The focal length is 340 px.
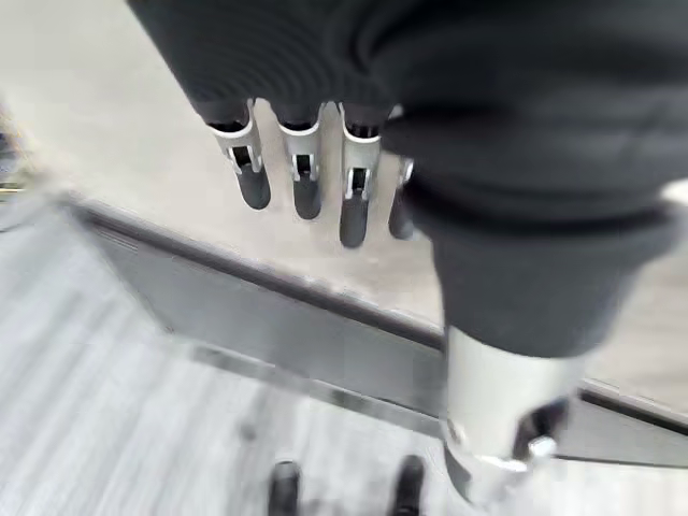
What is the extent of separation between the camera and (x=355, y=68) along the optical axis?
6.3cm

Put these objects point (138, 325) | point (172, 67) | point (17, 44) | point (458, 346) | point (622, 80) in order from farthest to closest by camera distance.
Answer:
1. point (138, 325)
2. point (17, 44)
3. point (458, 346)
4. point (172, 67)
5. point (622, 80)

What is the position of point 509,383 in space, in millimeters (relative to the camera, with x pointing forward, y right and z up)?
(106, 50, -33)

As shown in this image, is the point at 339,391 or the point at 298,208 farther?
the point at 339,391

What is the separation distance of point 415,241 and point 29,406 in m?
0.830

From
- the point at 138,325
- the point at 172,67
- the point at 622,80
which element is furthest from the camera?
the point at 138,325

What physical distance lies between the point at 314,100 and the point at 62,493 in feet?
2.791

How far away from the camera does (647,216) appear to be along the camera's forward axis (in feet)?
0.218

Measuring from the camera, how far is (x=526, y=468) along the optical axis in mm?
135

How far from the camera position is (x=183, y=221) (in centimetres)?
28.3

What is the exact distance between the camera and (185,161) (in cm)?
22.3

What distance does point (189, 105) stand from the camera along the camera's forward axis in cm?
18.2

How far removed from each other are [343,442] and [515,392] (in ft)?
2.387

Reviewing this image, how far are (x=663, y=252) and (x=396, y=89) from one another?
6.5 cm

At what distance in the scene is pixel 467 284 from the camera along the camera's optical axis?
0.092 metres

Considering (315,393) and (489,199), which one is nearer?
(489,199)

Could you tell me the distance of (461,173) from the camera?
71mm

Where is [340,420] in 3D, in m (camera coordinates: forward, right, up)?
(0.769, -0.024, -0.328)

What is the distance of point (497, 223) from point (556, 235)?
0.041 ft

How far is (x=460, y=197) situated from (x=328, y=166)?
0.126 meters

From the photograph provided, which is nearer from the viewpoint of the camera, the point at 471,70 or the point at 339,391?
the point at 471,70

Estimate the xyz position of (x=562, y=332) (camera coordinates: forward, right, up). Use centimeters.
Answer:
(9.0, 5.7, -1.5)

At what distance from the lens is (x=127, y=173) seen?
25.0cm
